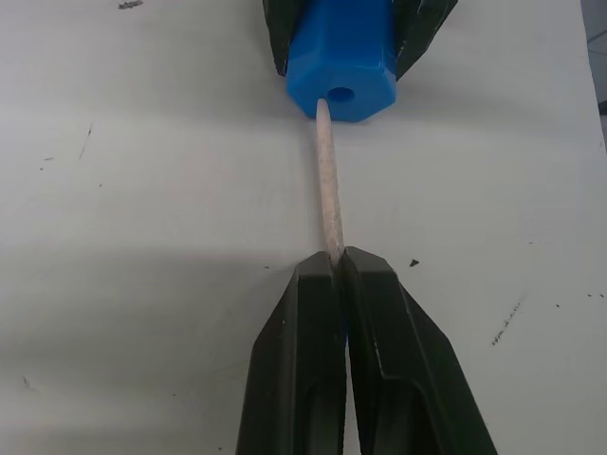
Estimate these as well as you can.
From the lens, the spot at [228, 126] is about twelve centimetres away.
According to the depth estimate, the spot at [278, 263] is eleven centimetres from the camera.
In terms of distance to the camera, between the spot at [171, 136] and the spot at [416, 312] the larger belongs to the spot at [171, 136].
